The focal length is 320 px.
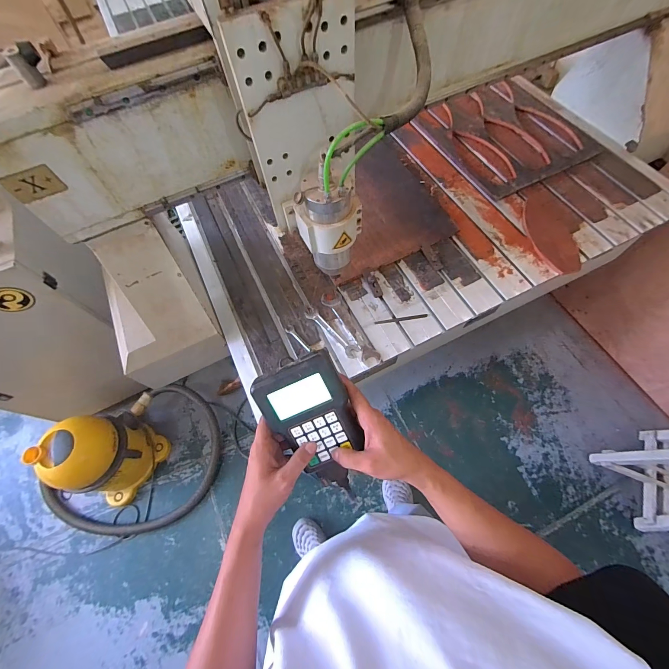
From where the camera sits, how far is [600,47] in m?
1.073

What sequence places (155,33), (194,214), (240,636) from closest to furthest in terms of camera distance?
(240,636) < (155,33) < (194,214)

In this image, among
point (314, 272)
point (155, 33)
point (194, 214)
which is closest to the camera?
point (155, 33)

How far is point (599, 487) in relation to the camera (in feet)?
4.370

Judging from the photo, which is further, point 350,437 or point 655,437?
point 655,437

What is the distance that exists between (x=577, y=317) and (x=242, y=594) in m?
1.860

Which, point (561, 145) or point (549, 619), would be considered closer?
point (549, 619)

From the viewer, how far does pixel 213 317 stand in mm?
924

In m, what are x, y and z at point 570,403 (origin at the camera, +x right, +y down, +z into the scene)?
(1.095, 0.319, 1.490)

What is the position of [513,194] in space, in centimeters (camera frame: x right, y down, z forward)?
(59.3, -46.4, 106.0)

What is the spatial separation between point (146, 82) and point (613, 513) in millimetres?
1980

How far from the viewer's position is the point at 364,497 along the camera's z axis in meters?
1.371

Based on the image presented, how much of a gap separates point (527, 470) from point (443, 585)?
4.395 feet

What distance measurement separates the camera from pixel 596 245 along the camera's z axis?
95.4 centimetres

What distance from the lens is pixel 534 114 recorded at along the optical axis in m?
1.224

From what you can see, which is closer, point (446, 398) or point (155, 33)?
point (155, 33)

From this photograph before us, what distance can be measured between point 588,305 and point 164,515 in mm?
2198

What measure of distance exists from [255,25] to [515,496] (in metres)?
1.666

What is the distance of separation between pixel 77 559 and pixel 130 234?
1.485 m

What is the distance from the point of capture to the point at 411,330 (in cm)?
88.3

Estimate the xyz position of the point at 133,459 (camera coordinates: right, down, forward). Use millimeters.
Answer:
(-854, 530, 1362)

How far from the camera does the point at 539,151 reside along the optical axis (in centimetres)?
112.8

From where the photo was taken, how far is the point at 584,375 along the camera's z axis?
154.1cm
